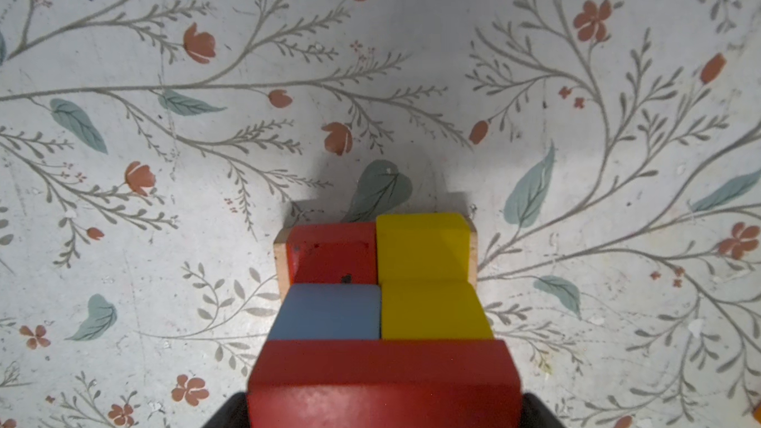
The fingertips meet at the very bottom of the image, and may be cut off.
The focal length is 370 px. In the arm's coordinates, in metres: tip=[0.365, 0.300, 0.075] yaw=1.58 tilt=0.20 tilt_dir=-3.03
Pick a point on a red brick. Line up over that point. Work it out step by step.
Red brick: pixel (383, 417)
Where the gripper would land: (381, 413)
Error right in the picture ≈ 0.001 m
Error up in the picture ≈ 0.009 m
Picture right, in the arm's axes = (cos(yaw), sin(yaw)) = (cos(1.58), sin(1.58)) = (-0.009, 1.000)
Picture up, in the arm's axes = (-sin(yaw), cos(yaw)) = (-1.000, -0.009)
Move = error right × picture right + error up × picture up = 0.001 × (-0.009, 1.000) + 0.009 × (-1.000, -0.009) = (-0.009, 0.001) m
Target = tip + move = (0.365, 0.300) + (-0.009, 0.001) = (0.356, 0.301) m
Length of the move = √((-0.009)² + 0.001²) = 0.009 m
Lined up to begin with (within 0.02 m)? 0.009 < 0.02, so yes
